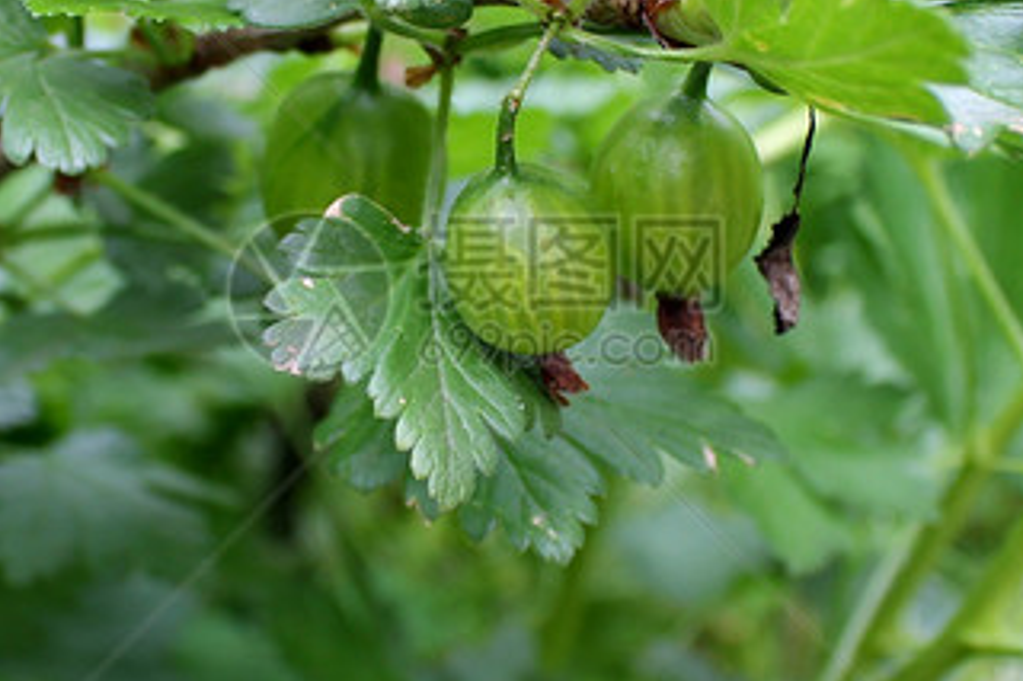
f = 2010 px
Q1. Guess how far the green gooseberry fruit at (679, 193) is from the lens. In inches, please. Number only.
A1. 5.9

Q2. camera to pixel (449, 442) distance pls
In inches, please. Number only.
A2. 5.7

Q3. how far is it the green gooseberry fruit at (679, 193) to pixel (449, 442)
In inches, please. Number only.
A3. 1.0

